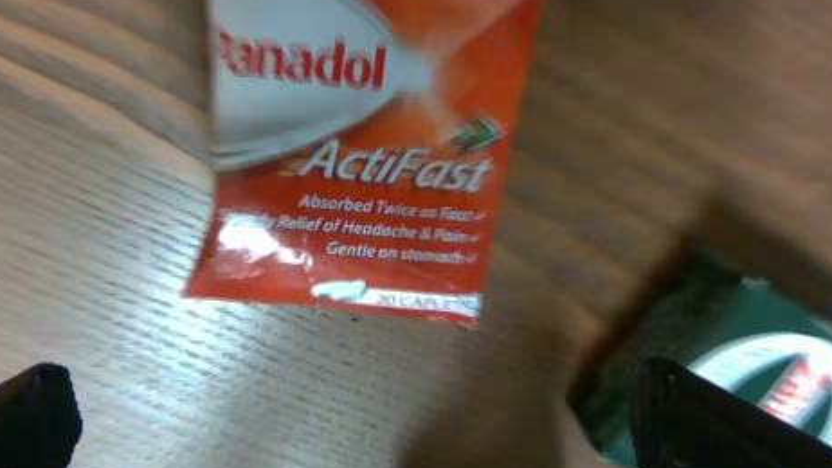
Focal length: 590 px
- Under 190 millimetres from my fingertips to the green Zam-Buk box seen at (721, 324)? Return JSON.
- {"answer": true}
